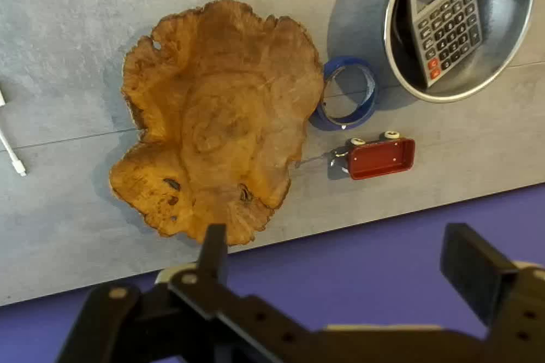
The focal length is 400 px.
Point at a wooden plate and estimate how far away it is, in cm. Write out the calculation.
Location: (224, 115)
Edges: (124, 97), (303, 146)
Apparent size = √((303 - 124)² + (146 - 97)²) = 186 px
True size ≈ 23.1 cm
Depth = focal length · true size / apparent size = 400 · 23.1 / 186 = 49.7 cm
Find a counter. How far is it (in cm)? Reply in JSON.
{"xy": [45, 225], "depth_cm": 53.8}
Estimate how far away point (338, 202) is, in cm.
64.9
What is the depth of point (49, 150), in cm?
49.6
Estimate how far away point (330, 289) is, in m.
0.607
